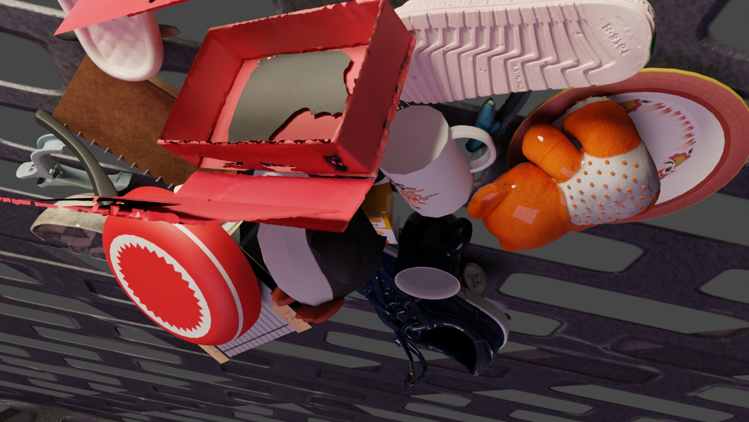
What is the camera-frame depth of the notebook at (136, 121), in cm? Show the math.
Opposite edges: (64, 92), (201, 169)
Real span across the view ≈ 19.1 cm
Span in pixels = sqrt((201 - 64)^2 + (169 - 92)^2) = 157 px
Focal length ≈ 540 px
Distance = focal length * real span / span in pixels = 540 * 19.1 / 157 = 65.7 cm
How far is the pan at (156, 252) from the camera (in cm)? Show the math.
Opposite edges: (35, 114), (250, 329)
Real span across the view ≈ 35.0 cm
Span in pixels = sqrt((250 - 35)^2 + (329 - 114)^2) = 304 px
Distance = focal length * real span / span in pixels = 540 * 35.0 / 304 = 62.2 cm
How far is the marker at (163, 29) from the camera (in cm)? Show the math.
Opposite edges: (57, 35), (179, 30)
Real span across the view ≈ 12.2 cm
Span in pixels = sqrt((179 - 57)^2 + (35 - 30)^2) = 122 px
Distance = focal length * real span / span in pixels = 540 * 12.2 / 122 = 54.0 cm
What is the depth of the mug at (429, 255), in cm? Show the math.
Opposite edges: (433, 217), (433, 299)
Real span across the view ≈ 10.5 cm
Span in pixels = 299 - 217 = 82 px
Distance = focal length * real span / span in pixels = 540 * 10.5 / 82 = 69.1 cm
